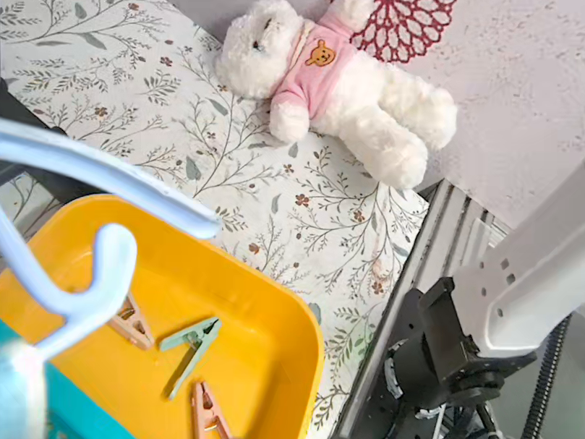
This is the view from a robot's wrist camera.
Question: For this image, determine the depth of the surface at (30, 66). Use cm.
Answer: 52.7

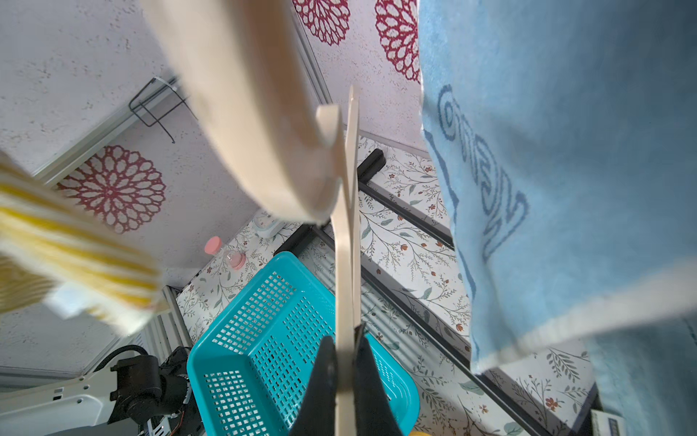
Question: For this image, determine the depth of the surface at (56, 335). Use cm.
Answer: 59.5

